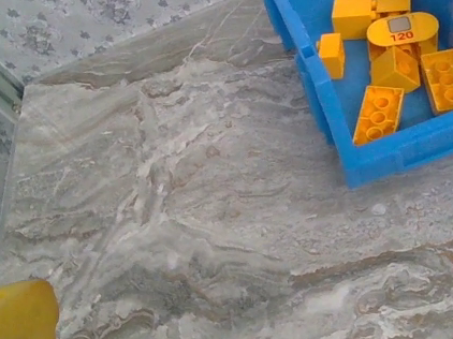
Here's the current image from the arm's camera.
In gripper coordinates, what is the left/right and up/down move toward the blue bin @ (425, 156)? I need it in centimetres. To center the blue bin @ (425, 156) on the tool axis, the gripper moves 12.2 cm to the right and 7.3 cm down.
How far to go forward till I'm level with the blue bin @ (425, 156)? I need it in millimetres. Estimated 215 mm.
